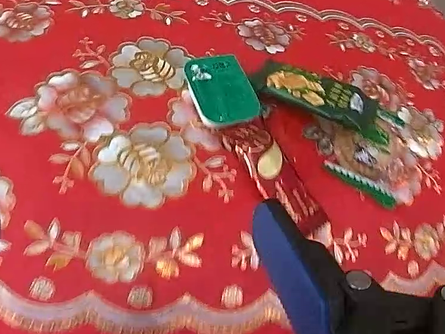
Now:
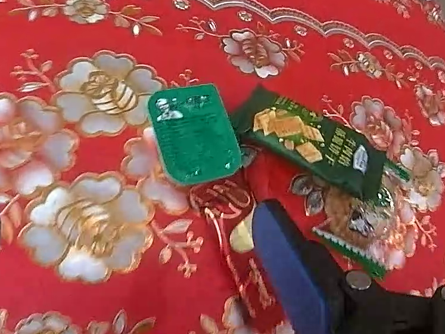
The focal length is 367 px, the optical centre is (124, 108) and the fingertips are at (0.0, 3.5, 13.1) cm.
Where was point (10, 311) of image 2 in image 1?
[83, 233]
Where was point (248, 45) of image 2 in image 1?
[258, 30]
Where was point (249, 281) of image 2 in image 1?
[278, 201]
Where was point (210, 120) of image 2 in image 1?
[233, 80]
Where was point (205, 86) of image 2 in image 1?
[226, 56]
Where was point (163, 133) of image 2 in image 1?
[197, 90]
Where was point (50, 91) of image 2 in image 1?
[106, 66]
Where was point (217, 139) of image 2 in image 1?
[240, 93]
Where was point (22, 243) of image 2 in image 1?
[92, 177]
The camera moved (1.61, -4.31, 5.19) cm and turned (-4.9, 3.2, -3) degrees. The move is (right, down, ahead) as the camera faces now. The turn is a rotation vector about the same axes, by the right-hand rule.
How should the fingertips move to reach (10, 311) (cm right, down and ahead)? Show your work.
In image 1: (83, 233)
Lens distortion: too large to triangulate
Estimated depth ≈ 14.6 cm
Right of the camera ≈ -5.3 cm
Down from the camera ≈ 9.4 cm
From the fingertips = (right, down, depth) - fingertips = (-5.3, 9.4, 14.6) - (0.0, 3.5, 13.1) = (-5.3, 5.9, 1.5) cm
Between the fingers? no
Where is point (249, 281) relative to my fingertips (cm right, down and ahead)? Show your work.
In image 1: (278, 201)
Lens distortion: too large to triangulate
Estimated depth ≈ 16.2 cm
Right of the camera ≈ 6.3 cm
Down from the camera ≈ 8.7 cm
From the fingertips = (right, down, depth) - fingertips = (6.3, 8.7, 16.2) - (0.0, 3.5, 13.1) = (6.3, 5.2, 3.1) cm
Between the fingers? no
